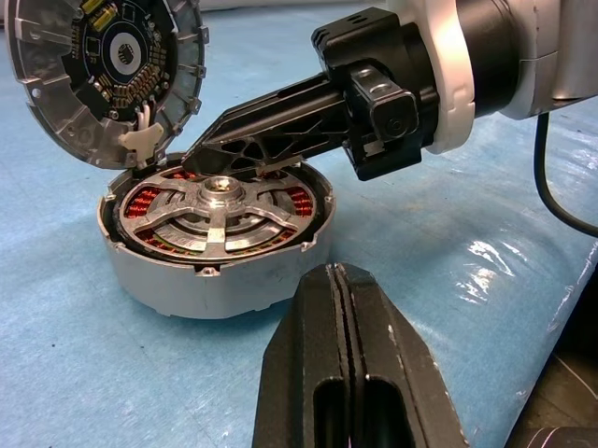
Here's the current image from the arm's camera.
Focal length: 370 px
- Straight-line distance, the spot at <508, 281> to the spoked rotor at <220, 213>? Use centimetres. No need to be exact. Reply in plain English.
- A straight line from the spot at <508, 281> to the spoked rotor at <220, 213> would be 15 centimetres long.
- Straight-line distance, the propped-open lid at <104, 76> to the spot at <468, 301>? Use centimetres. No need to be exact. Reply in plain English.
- A straight line from the propped-open lid at <104, 76> to the spot at <468, 301> would be 19 centimetres long.
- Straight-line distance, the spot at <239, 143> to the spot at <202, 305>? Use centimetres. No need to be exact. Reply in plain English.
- A straight line from the spot at <239, 143> to the spot at <202, 305> would be 6 centimetres long.
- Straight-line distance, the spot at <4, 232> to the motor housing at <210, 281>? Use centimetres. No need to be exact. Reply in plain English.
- A straight line from the spot at <4, 232> to the motor housing at <210, 281> would be 14 centimetres long.
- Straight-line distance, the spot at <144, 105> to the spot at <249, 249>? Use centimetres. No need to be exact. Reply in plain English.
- A straight line from the spot at <144, 105> to the spot at <249, 249> would be 8 centimetres long.
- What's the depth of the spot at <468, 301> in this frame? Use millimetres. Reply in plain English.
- Measured from the camera, the spot at <468, 301> is 181 millimetres away.
